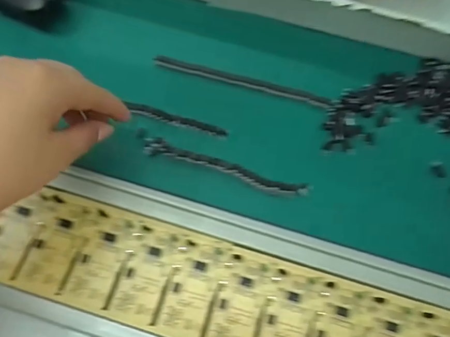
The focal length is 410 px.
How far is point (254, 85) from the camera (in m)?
0.34
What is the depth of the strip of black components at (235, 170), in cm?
31.4
